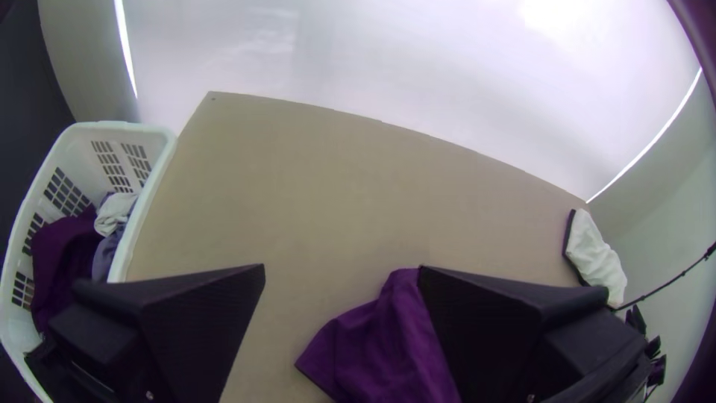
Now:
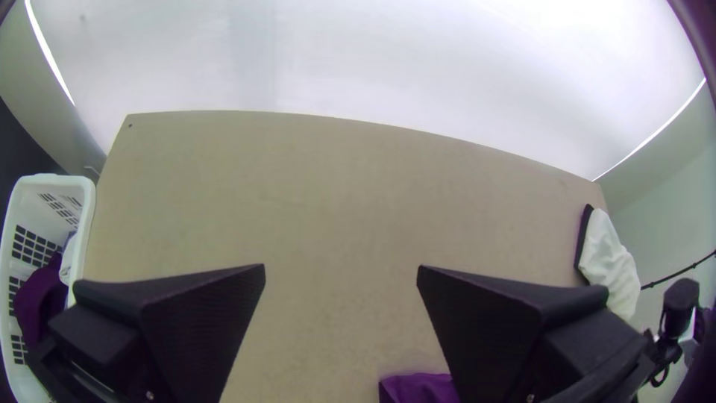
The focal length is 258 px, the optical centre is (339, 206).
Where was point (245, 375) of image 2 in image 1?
[312, 290]
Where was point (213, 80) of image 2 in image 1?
[282, 83]
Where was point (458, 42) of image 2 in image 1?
[469, 77]
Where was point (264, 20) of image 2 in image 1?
[335, 43]
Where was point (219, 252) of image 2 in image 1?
[299, 193]
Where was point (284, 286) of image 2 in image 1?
[349, 221]
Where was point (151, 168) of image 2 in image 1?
[237, 131]
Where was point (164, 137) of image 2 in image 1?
[249, 112]
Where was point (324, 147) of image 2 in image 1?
[375, 138]
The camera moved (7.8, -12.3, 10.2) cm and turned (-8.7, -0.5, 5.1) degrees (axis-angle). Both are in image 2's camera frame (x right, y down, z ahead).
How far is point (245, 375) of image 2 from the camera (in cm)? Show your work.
In image 1: (312, 290)
Lens distortion: too large to triangulate
Depth ≈ 22.1 cm
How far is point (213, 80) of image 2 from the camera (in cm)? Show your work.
In image 1: (282, 83)
Lens distortion: too large to triangulate
Depth ≈ 40.6 cm
